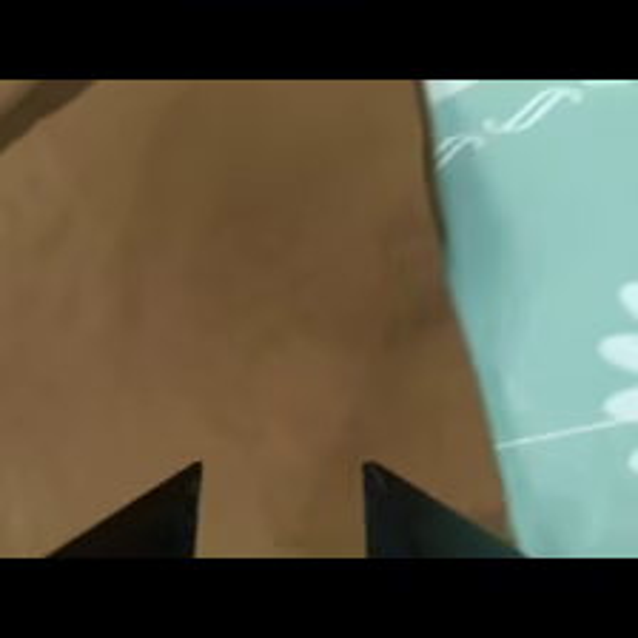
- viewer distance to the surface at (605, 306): 0.231 m.
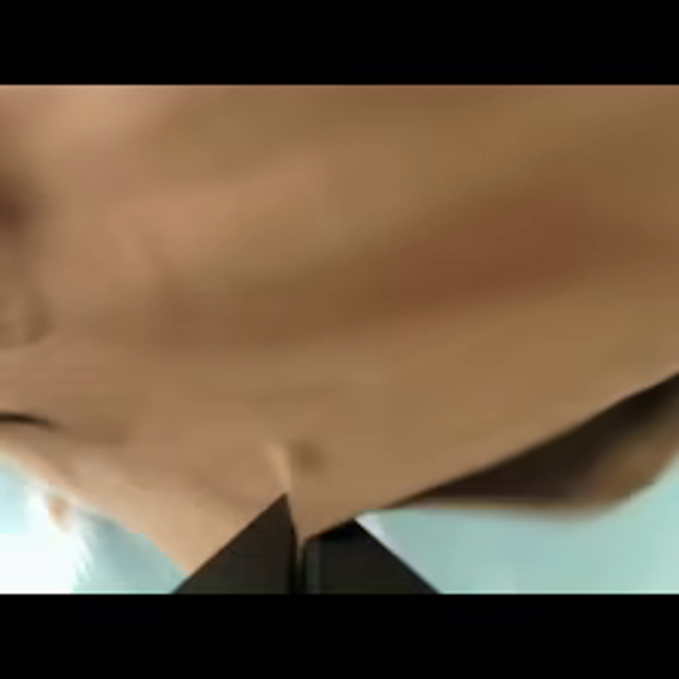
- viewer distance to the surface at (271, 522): 0.169 m.
